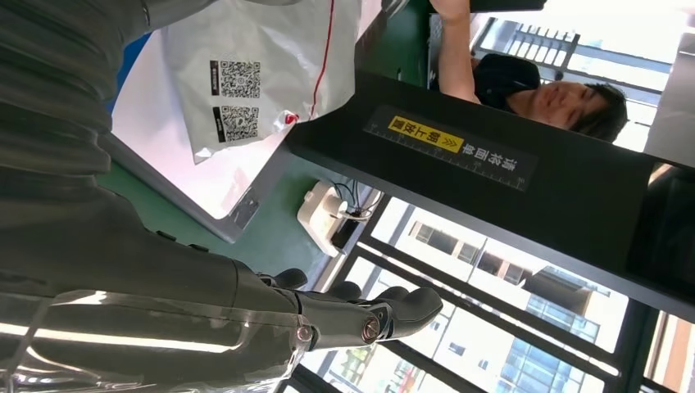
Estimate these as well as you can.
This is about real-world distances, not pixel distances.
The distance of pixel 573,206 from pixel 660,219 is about 3.0 inches.
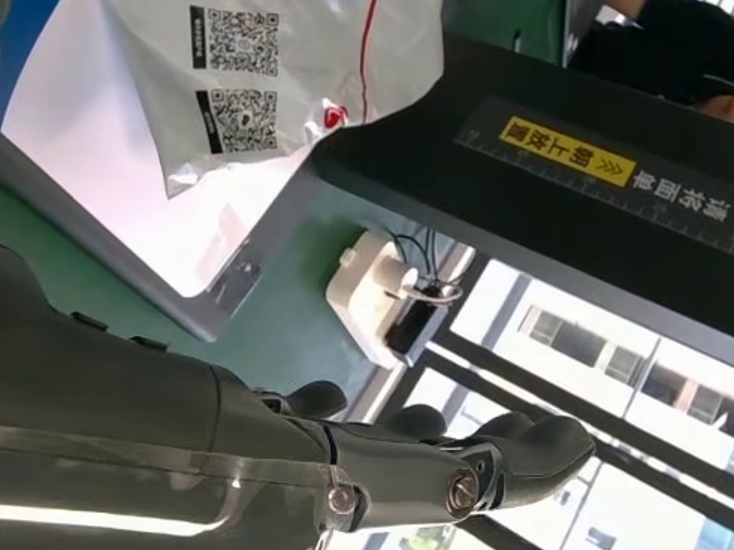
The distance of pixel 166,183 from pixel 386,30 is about 6.1 inches.
